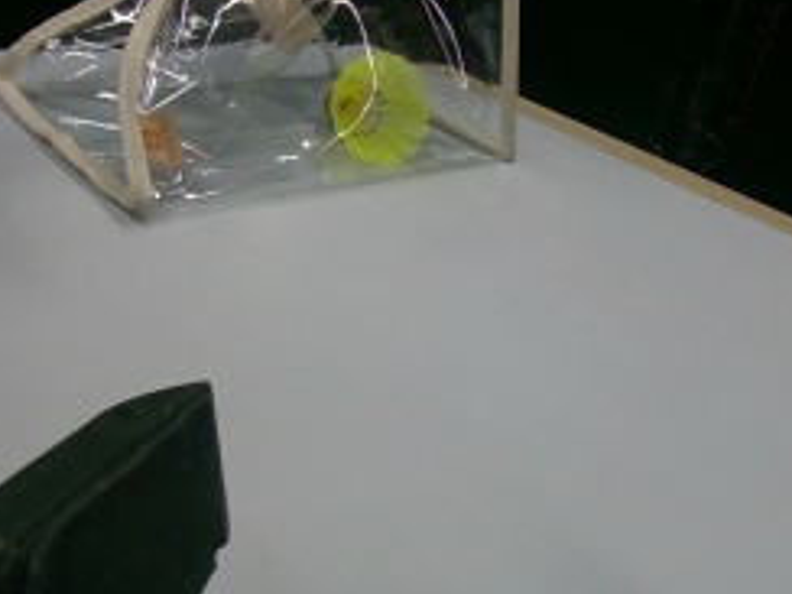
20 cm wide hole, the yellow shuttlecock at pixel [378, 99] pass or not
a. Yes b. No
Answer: a.
